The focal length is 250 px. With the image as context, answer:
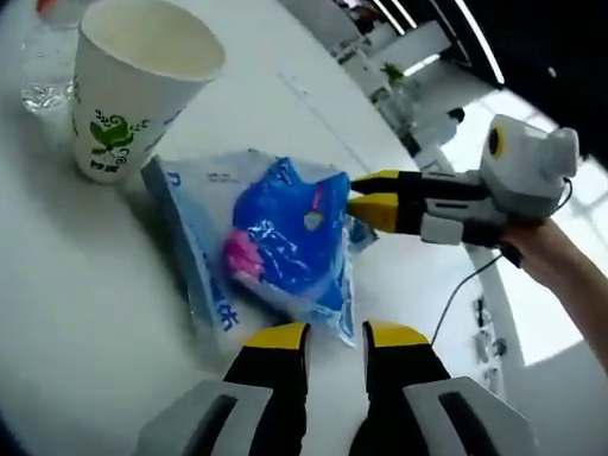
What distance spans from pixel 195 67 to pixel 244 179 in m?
0.092

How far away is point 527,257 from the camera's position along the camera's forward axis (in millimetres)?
153

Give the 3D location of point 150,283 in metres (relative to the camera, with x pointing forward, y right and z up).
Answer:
(0.110, -0.079, -0.029)

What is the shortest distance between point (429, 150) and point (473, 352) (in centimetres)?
284.8

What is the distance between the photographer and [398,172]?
8.64 inches

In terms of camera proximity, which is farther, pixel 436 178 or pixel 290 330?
pixel 436 178

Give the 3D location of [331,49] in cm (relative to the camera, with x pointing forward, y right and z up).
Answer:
(84.7, 9.8, 73.9)

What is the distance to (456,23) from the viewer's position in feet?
9.230

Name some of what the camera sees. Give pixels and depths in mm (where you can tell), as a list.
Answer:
- white table [55, 280]
- white paper cup [132, 90]: 62 mm
- blue tissue pack [280, 239]: 167 mm

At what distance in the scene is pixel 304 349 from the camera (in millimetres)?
89

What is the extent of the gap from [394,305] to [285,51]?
1.609ft

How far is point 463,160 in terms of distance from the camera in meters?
2.817

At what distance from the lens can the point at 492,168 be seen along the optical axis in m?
0.149

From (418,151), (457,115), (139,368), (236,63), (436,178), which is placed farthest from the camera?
(418,151)

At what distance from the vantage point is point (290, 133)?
0.923 feet

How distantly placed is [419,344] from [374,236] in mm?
195

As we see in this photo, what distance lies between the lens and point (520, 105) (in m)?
2.372

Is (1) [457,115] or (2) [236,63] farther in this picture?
(1) [457,115]
